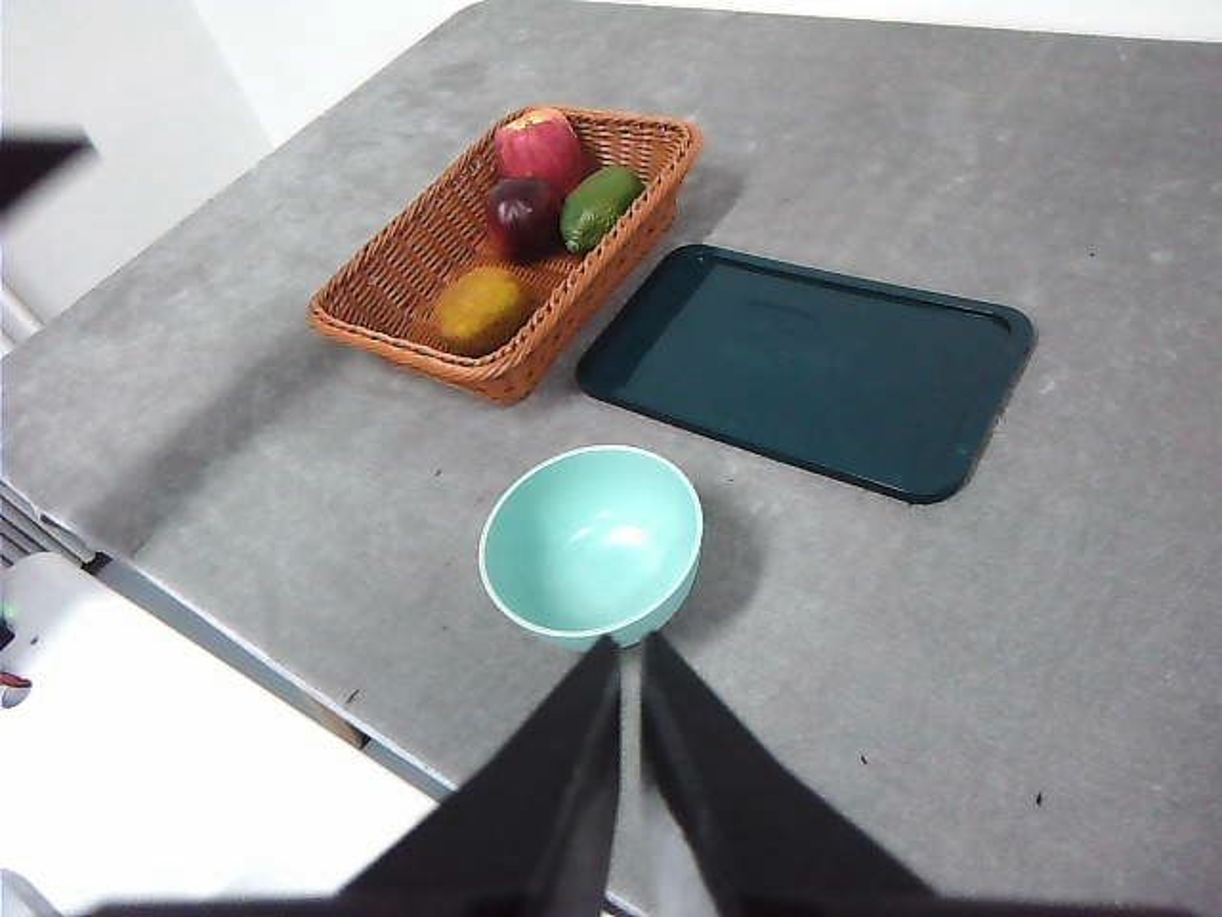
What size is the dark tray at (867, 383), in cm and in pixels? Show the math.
Actual size ≈ 27.1 cm
Edges: (630, 299), (993, 416)
Apparent size = √((993 - 630)² + (416 - 299)²) = 381 px
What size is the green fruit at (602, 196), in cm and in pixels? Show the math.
Actual size ≈ 7.3 cm
Edges: (564, 240), (627, 169)
Apparent size = √((627 - 564)² + (240 - 169)²) = 95 px
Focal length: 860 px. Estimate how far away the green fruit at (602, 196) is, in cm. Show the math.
Depth = focal length · actual size / apparent size = 860 · 7.3 / 95 = 66.1 cm
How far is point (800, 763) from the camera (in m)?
0.406
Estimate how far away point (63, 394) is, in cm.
72.4
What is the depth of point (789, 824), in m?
0.075
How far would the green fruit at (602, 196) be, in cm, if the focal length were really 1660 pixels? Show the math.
Depth = focal length · actual size / apparent size = 1660 · 7.3 / 95 = 127.6 cm
